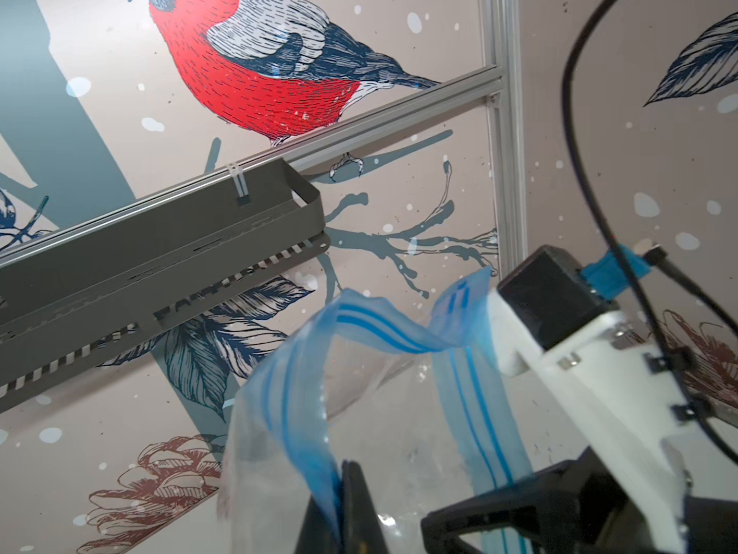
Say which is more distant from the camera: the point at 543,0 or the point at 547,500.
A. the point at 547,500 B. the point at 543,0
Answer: B
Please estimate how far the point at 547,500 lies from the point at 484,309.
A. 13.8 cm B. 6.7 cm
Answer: B
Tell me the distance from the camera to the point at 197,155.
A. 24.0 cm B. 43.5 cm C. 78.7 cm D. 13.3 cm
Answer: B
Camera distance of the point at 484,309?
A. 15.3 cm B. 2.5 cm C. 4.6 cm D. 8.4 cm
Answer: A
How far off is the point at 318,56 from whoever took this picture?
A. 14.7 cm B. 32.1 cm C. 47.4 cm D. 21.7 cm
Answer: C
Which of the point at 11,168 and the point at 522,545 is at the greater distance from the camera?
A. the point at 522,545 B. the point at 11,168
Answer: B
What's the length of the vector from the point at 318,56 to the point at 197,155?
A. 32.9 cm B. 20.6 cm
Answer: B
